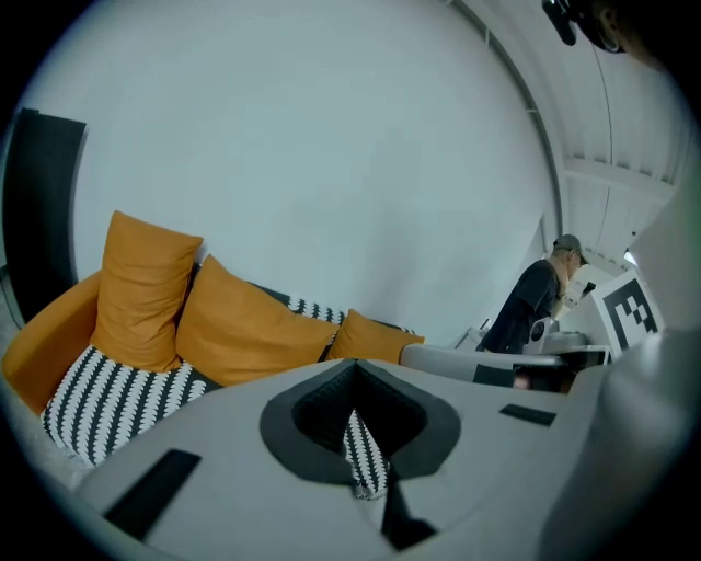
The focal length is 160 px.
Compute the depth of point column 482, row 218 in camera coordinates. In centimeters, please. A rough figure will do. 83
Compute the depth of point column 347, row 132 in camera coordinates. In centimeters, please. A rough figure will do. 47
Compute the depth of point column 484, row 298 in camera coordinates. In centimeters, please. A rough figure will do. 121
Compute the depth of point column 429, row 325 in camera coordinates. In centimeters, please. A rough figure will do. 107
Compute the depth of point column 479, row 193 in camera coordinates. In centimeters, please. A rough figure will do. 75
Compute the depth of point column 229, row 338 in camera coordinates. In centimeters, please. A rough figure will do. 40
